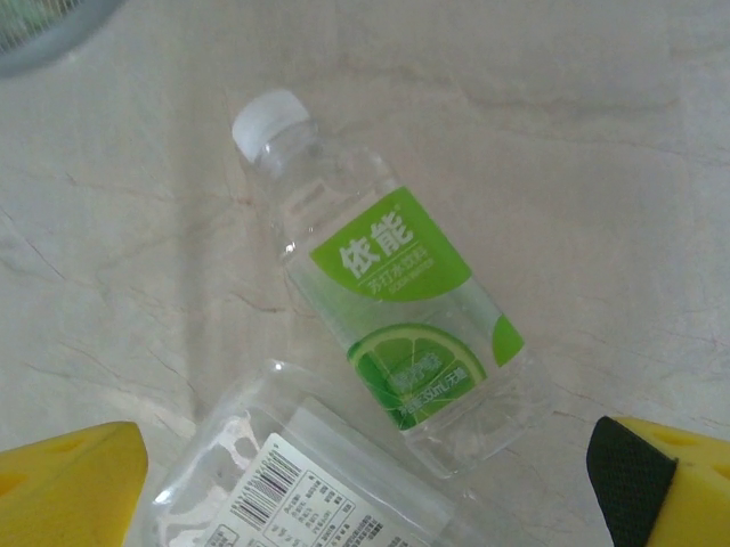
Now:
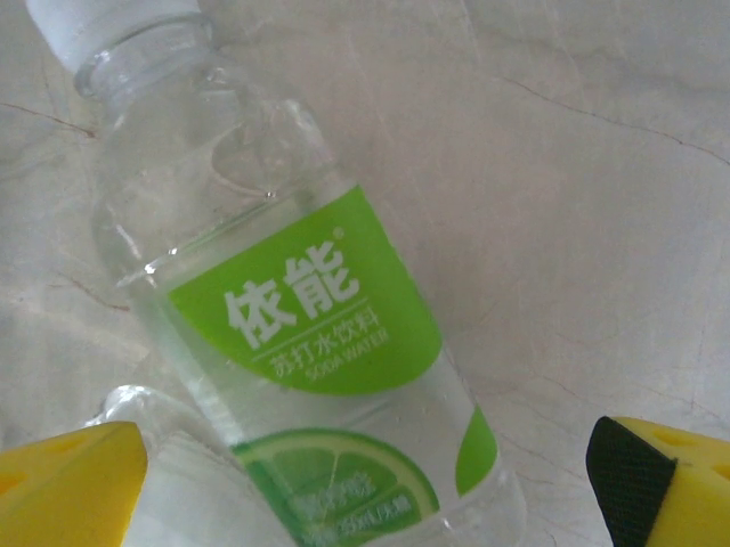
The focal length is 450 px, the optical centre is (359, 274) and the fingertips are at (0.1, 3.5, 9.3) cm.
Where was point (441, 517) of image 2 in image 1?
[489, 384]
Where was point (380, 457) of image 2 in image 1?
[441, 341]
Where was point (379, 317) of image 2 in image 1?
[427, 251]
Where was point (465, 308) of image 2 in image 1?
[503, 282]
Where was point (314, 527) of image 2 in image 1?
[406, 397]
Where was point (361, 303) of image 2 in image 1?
[415, 244]
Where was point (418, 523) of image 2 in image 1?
[473, 388]
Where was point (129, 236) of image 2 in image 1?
[286, 229]
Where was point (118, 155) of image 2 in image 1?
[275, 195]
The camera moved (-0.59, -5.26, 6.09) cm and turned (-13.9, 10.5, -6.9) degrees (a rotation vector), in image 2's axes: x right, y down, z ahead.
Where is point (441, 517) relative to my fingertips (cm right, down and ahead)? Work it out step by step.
Match in image 1: (489, 384)
Lens distortion: small
Without the rotation = (489, 384) rotated by (13.9, -10.5, 6.9) degrees = (394, 280)
Disparity in y = 280 - 517 = -237 px
Pixels from centre = 280 - 274 = 6 px
Depth = (focal length × move down - pixels from centre × move ahead) / disparity = (450 × (-5.26) - 6 × 6.09) / (-237) = (-2367 - 36.54) / (-237) = -2403.54 / (-237) = 10.1 cm
Right of the camera = (x - centre x) × depth / focal length = (441 - 359) × 10.1 / 450 = 1.8 cm
Down from the camera = (y - centre y) × depth / focal length = (517 - 274) × 10.1 / 450 = 5.5 cm
From the fingertips = (right, down, depth) - fingertips = (1.8, 5.5, 10.1) - (0.1, 3.5, 9.3) = (1.7, 2.0, 0.8) cm
Between the fingers? no
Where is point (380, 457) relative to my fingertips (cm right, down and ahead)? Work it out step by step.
Match in image 1: (441, 341)
Lens distortion: small
Without the rotation = (441, 341) rotated by (13.9, -10.5, 6.9) degrees = (355, 235)
Disparity in y = 235 - 457 = -222 px
Pixels from centre = 235 - 274 = -39 px
Depth = (focal length × move down - pixels from centre × move ahead) / disparity = (450 × (-5.26) - (-39) × 6.09) / (-222) = (-2367 - (-237.51)) / (-222) = -2129.49 / (-222) = 9.6 cm
Right of the camera = (x - centre x) × depth / focal length = (380 - 359) × 9.6 / 450 = 0.4 cm
Down from the camera = (y - centre y) × depth / focal length = (457 - 274) × 9.6 / 450 = 3.9 cm
From the fingertips = (right, down, depth) - fingertips = (0.4, 3.9, 9.6) - (0.1, 3.5, 9.3) = (0.3, 0.4, 0.3) cm
Between the fingers? yes
